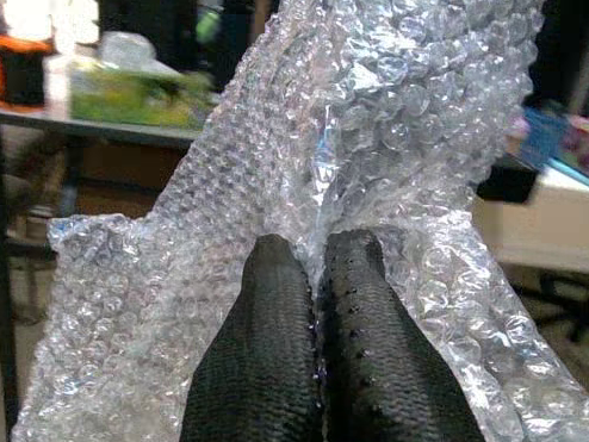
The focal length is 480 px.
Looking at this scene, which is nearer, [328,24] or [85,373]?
[328,24]

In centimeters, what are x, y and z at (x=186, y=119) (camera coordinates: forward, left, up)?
(71.0, 16.1, 15.1)

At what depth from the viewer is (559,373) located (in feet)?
0.351

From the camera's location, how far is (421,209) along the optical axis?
116 mm

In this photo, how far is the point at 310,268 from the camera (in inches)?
3.30

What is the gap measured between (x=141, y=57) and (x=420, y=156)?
0.691 m

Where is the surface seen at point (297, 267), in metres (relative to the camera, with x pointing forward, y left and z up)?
(0.079, 0.000, -0.008)

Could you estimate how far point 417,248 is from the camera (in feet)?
0.375

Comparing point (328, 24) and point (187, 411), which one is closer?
point (187, 411)

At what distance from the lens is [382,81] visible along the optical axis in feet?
0.324

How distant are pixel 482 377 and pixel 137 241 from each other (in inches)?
6.31

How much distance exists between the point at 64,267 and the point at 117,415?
2.97 inches

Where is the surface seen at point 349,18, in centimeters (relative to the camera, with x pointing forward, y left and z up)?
(10.5, -1.2, 4.4)

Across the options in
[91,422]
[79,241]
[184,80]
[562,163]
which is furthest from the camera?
[562,163]

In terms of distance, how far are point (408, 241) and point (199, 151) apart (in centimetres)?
11.7

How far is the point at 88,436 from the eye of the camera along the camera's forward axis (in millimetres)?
170

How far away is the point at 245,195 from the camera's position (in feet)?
0.584

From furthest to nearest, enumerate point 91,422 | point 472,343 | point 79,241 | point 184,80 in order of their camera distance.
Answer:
point 184,80 > point 79,241 > point 91,422 > point 472,343

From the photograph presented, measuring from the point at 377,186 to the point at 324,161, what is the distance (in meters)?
0.017

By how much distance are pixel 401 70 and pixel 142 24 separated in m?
0.925

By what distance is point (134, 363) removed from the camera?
0.593 ft

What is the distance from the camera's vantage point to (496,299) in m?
0.113

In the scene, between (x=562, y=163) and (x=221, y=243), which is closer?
(x=221, y=243)
